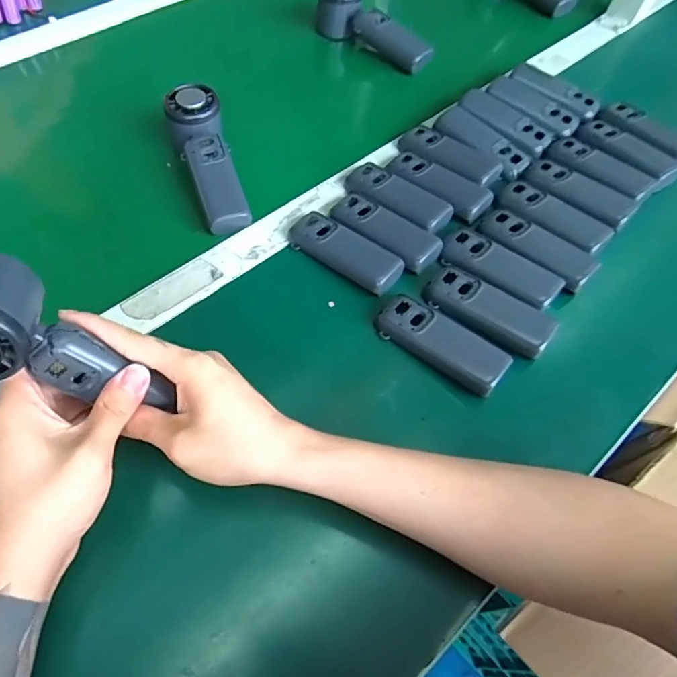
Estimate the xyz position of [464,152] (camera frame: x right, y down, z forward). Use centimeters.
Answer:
(12.4, -18.8, 53.3)

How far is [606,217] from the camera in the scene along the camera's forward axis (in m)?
0.506

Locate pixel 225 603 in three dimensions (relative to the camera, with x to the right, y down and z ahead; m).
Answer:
(-0.085, 0.195, 0.375)

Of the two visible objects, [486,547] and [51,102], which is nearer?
[486,547]

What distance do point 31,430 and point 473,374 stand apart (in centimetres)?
30.5

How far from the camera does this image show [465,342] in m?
0.419

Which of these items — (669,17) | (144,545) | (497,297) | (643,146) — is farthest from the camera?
(669,17)

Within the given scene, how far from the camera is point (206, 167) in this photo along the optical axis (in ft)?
1.533

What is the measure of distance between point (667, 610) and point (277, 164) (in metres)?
1.112

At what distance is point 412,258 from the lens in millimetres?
456

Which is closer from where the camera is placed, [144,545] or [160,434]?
[160,434]

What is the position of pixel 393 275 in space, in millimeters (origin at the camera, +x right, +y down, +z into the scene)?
(44, -54, 441)

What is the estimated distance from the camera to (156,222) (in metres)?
1.238

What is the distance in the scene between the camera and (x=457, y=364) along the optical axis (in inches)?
16.04

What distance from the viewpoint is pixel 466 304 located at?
17.32 inches

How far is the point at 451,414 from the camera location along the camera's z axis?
1.469 feet

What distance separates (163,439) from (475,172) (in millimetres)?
390

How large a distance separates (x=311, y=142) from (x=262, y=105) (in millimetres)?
143

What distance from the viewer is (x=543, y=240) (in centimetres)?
48.6

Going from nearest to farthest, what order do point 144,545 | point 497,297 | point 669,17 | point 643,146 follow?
point 144,545 → point 497,297 → point 643,146 → point 669,17

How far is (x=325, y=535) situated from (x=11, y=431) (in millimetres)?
231

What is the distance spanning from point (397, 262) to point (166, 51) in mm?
859

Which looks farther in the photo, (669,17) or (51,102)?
(51,102)
